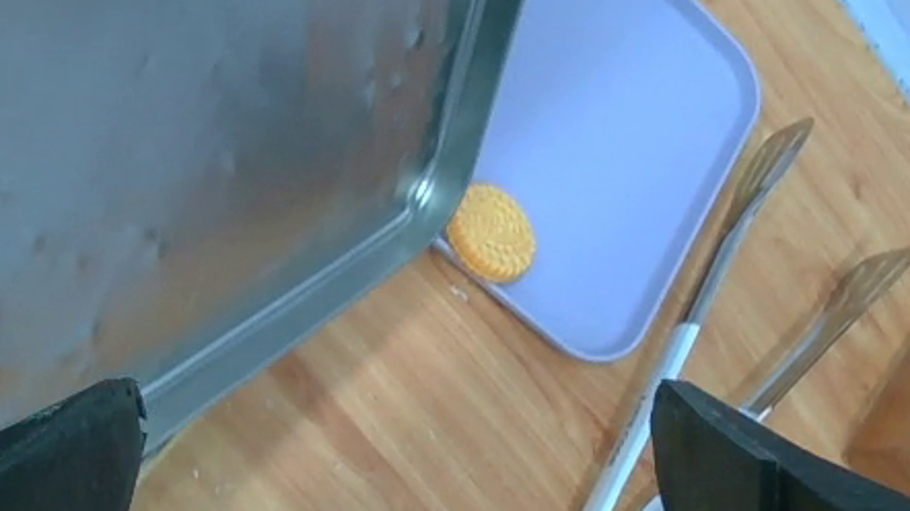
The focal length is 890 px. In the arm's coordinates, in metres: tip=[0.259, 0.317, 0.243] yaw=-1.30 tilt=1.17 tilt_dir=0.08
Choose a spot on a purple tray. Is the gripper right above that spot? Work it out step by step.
Purple tray: pixel (626, 93)
Spot straight below the gripper: (169, 469)
Gap right in the picture ≈ 0.221 m
Gap up in the picture ≈ 0.204 m
Picture right, in the arm's axes = (cos(yaw), sin(yaw)) = (cos(-1.30), sin(-1.30)) = (0.267, -0.964)
Picture up, in the arm's axes = (-sin(yaw), cos(yaw)) = (0.964, 0.267)
Move = gap right * picture right + gap up * picture up = 0.221 * (0.267, -0.964) + 0.204 * (0.964, 0.267) = (0.256, -0.159) m
Goal = tip + move = (0.259, 0.317) + (0.256, -0.159) = (0.515, 0.158) m
Distance to move = sqrt(0.256^2 + (-0.159)^2) = 0.301 m
Lined up (within 0.02 m)? 0.301 >= 0.02, so no
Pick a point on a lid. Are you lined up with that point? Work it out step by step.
Lid: pixel (118, 21)
Spot straight below the gripper: (169, 469)
Gap right in the picture ≈ -0.048 m
Gap up in the picture ≈ 0.069 m
Picture right, in the arm's axes = (cos(yaw), sin(yaw)) = (cos(-1.30), sin(-1.30)) = (0.267, -0.964)
Picture up, in the arm's axes = (-sin(yaw), cos(yaw)) = (0.964, 0.267)
Move = gap right * picture right + gap up * picture up = -0.048 * (0.267, -0.964) + 0.069 * (0.964, 0.267) = (0.054, 0.065) m
Goal = tip + move = (0.259, 0.317) + (0.054, 0.065) = (0.313, 0.382) m
Distance to move = sqrt(0.054^2 + 0.065^2) = 0.085 m
Lined up (within 0.02 m)? 0.085 >= 0.02, so no
